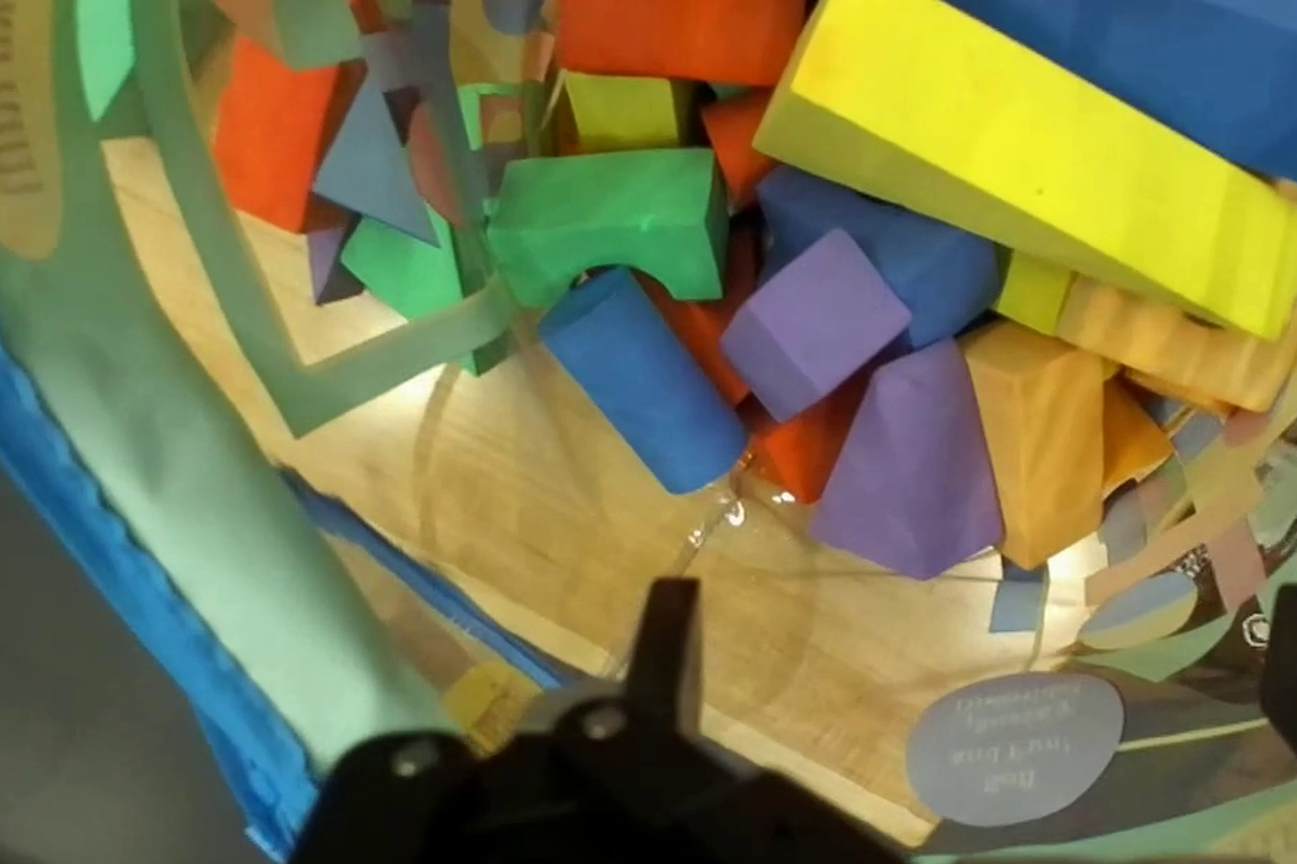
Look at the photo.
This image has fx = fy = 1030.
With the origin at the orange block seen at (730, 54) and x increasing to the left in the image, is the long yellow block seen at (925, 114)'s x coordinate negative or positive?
Negative.
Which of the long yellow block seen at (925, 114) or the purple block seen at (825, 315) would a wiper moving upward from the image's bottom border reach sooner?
The purple block.
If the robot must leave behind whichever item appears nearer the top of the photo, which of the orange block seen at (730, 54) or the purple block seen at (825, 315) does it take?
The purple block.
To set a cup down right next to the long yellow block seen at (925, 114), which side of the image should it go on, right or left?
Right.
